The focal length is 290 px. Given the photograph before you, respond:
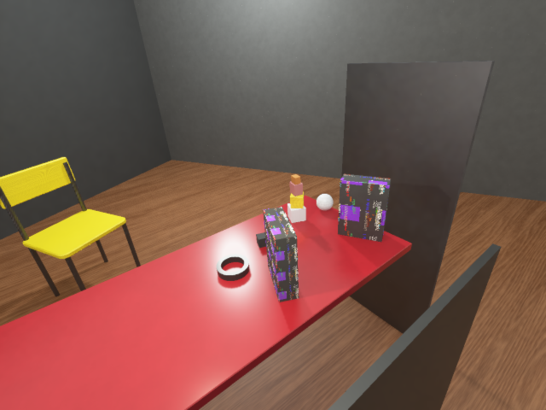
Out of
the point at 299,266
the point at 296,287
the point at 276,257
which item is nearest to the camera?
the point at 276,257

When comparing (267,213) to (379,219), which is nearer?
(267,213)

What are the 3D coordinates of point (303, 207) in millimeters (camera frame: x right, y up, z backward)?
(120, -12, -1144)

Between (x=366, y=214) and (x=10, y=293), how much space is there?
245.6 centimetres

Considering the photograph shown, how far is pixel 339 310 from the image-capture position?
170.9 centimetres

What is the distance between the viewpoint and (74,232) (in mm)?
1794

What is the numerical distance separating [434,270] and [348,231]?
52.3cm

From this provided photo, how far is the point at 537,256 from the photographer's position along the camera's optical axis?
200.9 centimetres

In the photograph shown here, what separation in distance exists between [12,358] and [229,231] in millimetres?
690

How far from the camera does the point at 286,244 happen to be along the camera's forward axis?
715 millimetres

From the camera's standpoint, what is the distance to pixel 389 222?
4.504ft

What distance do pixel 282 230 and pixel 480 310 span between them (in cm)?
156.4

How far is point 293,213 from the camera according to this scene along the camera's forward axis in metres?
1.142

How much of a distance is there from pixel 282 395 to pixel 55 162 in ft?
6.217

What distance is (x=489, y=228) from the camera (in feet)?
7.674

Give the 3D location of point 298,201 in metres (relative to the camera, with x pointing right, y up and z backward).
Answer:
(0.098, 0.015, -1.126)

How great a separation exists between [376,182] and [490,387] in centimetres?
113.5

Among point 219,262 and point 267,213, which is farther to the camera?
point 219,262

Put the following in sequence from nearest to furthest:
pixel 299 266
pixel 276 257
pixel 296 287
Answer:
pixel 276 257 → pixel 296 287 → pixel 299 266

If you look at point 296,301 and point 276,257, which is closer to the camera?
point 276,257

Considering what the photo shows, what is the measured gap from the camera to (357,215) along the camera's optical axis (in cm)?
100.3

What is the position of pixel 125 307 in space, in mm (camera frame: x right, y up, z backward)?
(-417, -289, -821)

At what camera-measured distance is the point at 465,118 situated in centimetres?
98.0
